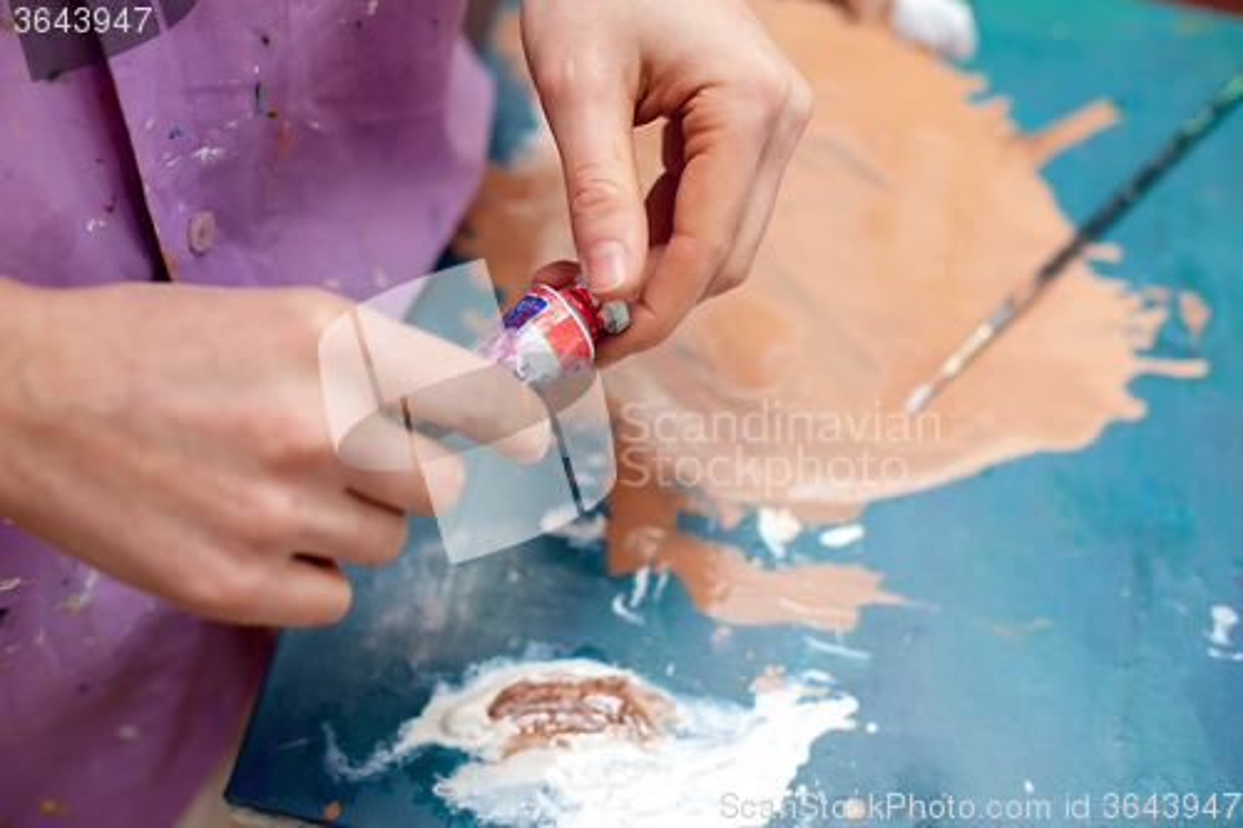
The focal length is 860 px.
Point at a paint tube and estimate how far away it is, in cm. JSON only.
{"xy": [550, 331], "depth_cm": 26.5}
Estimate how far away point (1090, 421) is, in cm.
37.6
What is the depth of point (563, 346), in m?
0.268
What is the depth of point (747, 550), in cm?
33.8
